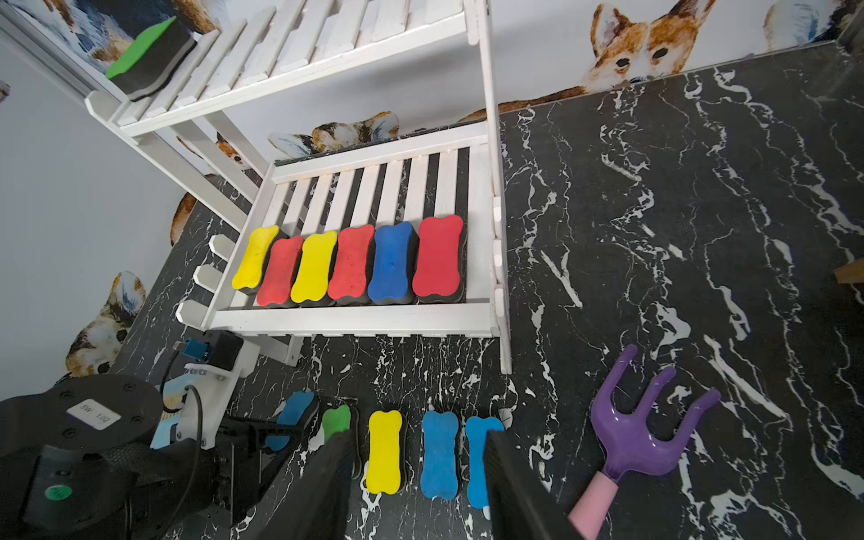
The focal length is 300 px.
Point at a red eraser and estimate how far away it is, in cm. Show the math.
Position in the image: (274, 295)
Endpoints: (274, 307), (284, 239)
Apparent size = √((284 − 274)² + (307 − 239)²) = 69 px
Physical size ≈ 6.8 cm
Distance = focal length × physical size ÷ apparent size = 300 × 6.8 ÷ 69 = 29.6 cm
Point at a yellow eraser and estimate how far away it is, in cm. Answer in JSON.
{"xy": [385, 422], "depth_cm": 33.1}
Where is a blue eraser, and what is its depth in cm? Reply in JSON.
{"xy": [439, 482], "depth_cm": 28.8}
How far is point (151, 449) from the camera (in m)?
0.214
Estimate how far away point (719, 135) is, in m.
0.375
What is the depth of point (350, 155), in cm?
36.8
